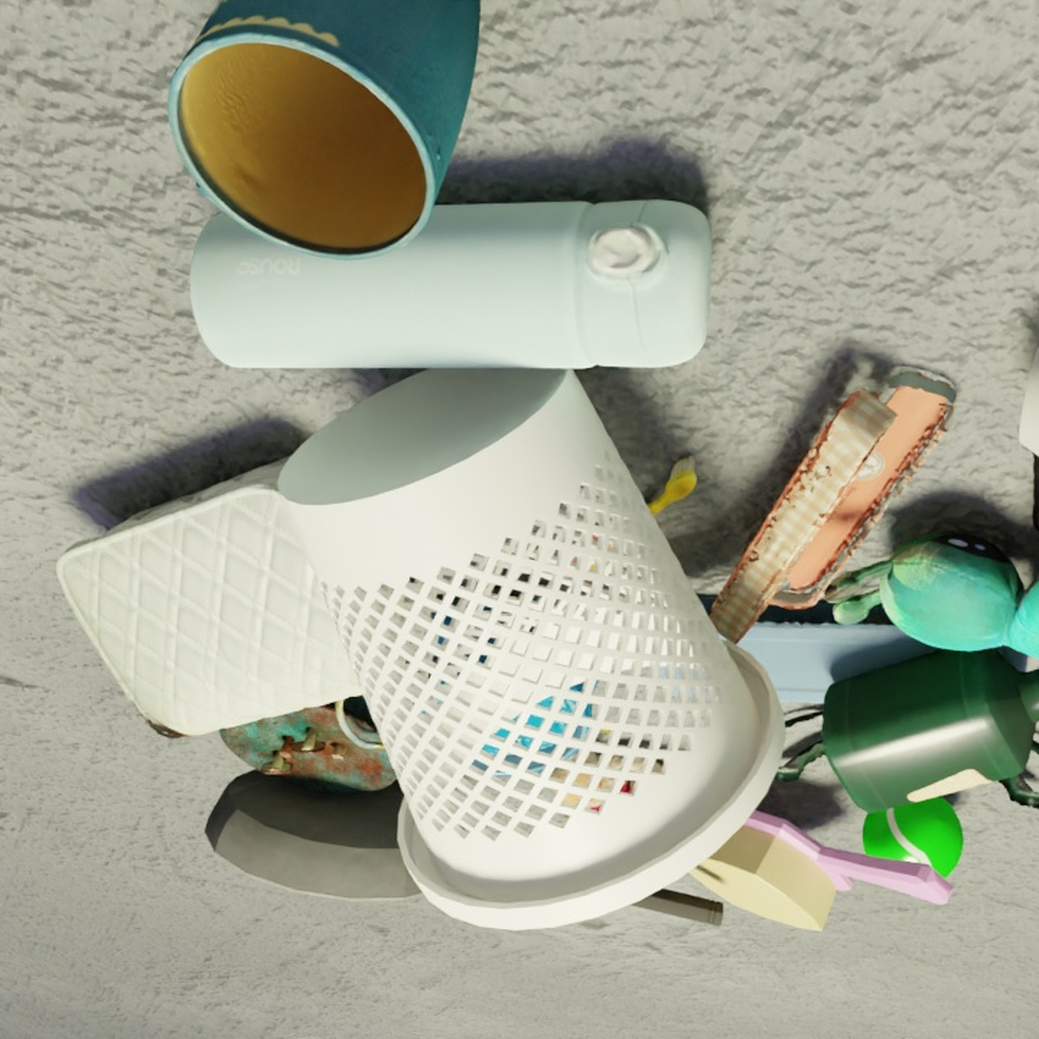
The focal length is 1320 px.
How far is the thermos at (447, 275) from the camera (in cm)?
53.3
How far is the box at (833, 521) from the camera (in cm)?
63.8
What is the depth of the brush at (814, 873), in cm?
87.1
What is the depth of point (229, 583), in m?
0.692
